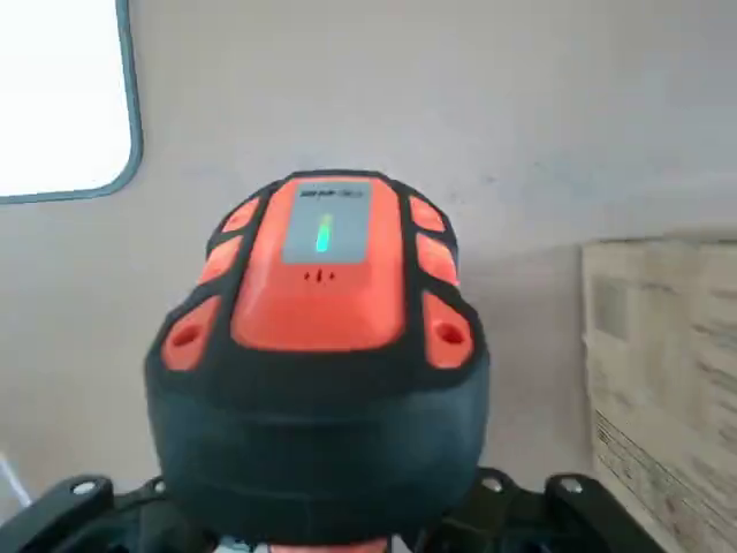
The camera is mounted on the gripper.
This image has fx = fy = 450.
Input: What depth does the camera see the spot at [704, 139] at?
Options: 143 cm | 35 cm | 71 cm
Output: 35 cm
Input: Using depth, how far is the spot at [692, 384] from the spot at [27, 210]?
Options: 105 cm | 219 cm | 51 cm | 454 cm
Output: 51 cm
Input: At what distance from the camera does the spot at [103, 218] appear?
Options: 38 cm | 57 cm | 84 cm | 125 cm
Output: 38 cm
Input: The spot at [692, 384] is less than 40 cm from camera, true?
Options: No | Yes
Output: Yes
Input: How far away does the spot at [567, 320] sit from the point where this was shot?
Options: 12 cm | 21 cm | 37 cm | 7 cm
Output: 37 cm
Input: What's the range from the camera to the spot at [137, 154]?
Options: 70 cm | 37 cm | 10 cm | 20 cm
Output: 37 cm
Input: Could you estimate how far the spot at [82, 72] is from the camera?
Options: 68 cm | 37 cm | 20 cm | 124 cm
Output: 37 cm
